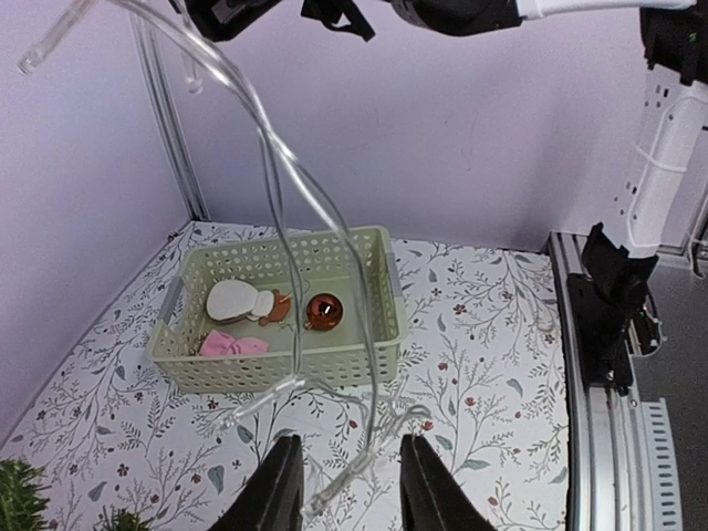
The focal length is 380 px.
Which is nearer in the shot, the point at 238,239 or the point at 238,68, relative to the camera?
the point at 238,68

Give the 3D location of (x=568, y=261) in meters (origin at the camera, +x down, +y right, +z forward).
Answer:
(0.002, 0.353, 0.544)

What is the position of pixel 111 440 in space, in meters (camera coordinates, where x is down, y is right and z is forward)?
(0.224, -0.298, 0.368)

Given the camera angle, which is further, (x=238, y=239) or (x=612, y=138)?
(x=238, y=239)

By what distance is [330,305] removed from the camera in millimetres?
476

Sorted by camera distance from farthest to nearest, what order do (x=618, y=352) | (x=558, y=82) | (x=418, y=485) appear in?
(x=558, y=82) → (x=618, y=352) → (x=418, y=485)

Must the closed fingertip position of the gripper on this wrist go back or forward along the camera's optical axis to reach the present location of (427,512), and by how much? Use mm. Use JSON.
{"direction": "back", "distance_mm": 34}

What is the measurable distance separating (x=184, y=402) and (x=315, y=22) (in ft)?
1.866

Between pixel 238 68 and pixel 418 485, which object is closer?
pixel 418 485

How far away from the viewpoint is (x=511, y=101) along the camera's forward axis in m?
0.494

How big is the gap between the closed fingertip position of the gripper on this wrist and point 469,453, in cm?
30.9

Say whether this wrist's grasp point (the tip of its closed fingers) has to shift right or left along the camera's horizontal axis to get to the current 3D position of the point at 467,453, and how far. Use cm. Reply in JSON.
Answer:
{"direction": "right", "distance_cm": 11.9}

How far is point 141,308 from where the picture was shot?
1.824ft

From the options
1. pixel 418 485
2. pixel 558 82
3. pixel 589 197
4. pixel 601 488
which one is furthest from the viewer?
pixel 589 197

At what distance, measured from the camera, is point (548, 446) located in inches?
12.85

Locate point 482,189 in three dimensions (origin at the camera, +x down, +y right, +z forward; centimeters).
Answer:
(-12.0, 22.3, 60.2)

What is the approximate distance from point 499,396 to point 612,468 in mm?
158

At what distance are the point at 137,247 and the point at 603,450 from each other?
2.641 ft

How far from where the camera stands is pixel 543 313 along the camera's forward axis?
47.0 centimetres

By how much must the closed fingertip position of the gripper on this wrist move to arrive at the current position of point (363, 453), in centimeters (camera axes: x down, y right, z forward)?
(14.6, 1.3, 26.0)

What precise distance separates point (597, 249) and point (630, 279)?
53 millimetres

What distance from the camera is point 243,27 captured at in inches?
5.34

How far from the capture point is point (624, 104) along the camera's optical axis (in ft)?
1.420

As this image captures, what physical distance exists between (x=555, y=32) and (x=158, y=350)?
66.4 centimetres

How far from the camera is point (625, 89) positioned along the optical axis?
41.8 cm

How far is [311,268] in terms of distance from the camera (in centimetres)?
55.2

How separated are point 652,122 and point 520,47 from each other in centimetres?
25.3
